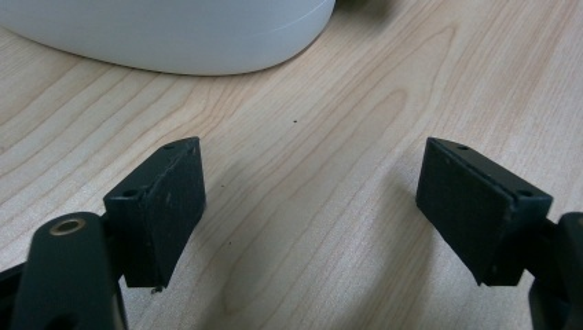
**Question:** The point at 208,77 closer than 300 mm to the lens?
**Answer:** Yes.

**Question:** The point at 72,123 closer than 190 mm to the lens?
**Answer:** Yes.

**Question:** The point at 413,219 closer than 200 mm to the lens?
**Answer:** Yes.

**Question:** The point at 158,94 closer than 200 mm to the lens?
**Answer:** Yes.

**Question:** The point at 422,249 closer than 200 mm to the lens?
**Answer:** Yes.

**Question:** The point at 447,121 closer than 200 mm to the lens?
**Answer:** Yes.

